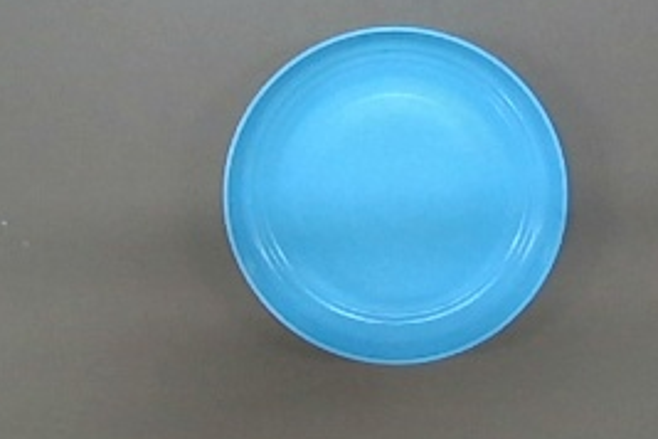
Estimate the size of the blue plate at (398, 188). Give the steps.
True size ≈ 19.5 cm
Opposite edges: (225, 196), (565, 196)
Size in the image = 565 - 225 = 340 px
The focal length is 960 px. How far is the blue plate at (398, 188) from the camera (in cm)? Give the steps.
Depth = focal length * true size / size in the image = 960 * 19.5 / 340 = 55.1 cm
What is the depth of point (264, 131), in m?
0.556
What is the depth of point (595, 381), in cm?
58.4
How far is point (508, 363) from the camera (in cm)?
58.5
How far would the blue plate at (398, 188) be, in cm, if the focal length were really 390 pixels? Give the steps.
Depth = focal length * true size / size in the image = 390 * 19.5 / 340 = 22.4 cm
